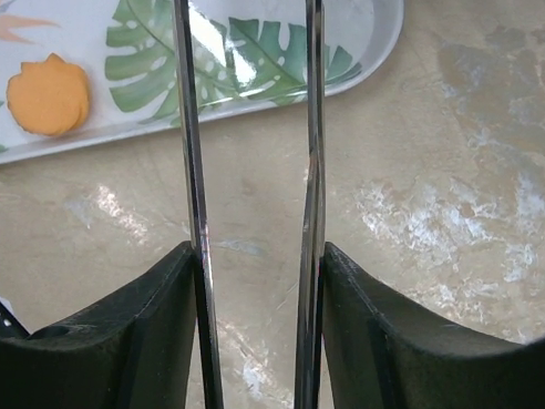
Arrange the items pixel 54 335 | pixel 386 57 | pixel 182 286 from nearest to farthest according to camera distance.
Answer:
pixel 54 335 < pixel 182 286 < pixel 386 57

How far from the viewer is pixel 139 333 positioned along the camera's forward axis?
0.253ft

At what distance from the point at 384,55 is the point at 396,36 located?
11 millimetres

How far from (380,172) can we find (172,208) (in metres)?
0.112

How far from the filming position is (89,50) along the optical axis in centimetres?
23.0

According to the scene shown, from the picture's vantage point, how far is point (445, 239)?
22.6 centimetres

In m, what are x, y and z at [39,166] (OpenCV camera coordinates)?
(-0.129, -0.021, 0.237)

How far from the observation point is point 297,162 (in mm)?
230

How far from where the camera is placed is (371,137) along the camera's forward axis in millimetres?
228

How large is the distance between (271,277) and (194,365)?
0.205 feet

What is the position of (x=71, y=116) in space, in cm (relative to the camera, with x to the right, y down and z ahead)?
(-10.2, -4.4, 21.8)

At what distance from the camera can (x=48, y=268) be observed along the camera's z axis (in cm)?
23.6

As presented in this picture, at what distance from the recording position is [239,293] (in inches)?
9.09

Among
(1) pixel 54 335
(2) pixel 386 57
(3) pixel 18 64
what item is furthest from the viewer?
(3) pixel 18 64

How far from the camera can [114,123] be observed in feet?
0.757

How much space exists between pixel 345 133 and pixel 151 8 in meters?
0.123

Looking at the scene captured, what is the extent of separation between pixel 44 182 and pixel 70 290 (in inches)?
2.42

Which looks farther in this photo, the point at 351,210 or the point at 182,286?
the point at 351,210

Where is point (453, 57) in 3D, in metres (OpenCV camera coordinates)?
(0.094, -0.077, 0.226)

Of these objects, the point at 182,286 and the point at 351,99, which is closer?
the point at 182,286

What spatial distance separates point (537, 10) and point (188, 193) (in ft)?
0.671

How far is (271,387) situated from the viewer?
229 millimetres

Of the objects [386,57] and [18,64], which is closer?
[386,57]
